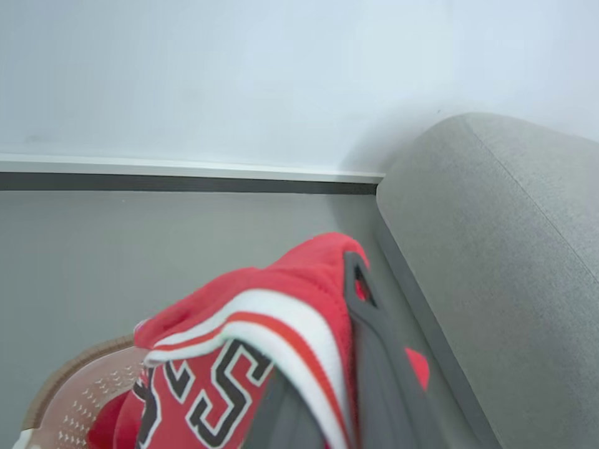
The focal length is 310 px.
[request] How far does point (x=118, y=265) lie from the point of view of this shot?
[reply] approximately 49.1 centimetres
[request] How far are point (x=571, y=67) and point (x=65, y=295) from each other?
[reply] approximately 107.8 centimetres
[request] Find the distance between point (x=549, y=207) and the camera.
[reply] approximately 36.0 centimetres
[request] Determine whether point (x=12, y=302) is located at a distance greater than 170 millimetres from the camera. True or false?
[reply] true
